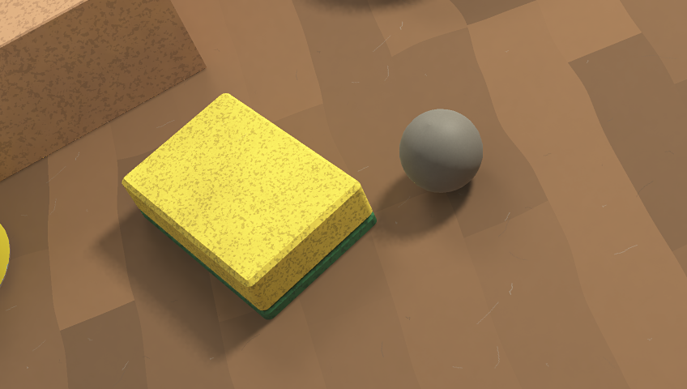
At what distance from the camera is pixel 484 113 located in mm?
595

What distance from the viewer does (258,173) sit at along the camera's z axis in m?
0.575

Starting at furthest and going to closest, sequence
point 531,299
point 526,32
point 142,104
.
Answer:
point 142,104 > point 526,32 > point 531,299

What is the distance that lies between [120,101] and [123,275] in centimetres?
10.7

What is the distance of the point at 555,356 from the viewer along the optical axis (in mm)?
502

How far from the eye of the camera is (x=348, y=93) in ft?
2.068

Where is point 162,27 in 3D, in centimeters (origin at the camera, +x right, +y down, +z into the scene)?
(-8.9, -8.3, 64.8)

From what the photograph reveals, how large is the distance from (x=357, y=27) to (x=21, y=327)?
22.0 cm

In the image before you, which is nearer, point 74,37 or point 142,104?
point 74,37

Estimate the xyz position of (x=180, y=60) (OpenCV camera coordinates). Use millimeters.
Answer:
(-83, -68, 665)

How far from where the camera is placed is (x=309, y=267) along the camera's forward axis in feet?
1.823

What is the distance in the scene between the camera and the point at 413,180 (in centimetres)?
55.9

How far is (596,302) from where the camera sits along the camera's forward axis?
1.681 feet

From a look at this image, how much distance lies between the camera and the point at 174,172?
59.2 cm

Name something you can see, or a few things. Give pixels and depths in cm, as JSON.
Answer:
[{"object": "sponge", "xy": [250, 203], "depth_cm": 56.5}]

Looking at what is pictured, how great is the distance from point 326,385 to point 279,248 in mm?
60

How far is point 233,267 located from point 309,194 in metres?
0.046

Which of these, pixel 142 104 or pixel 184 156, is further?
pixel 142 104
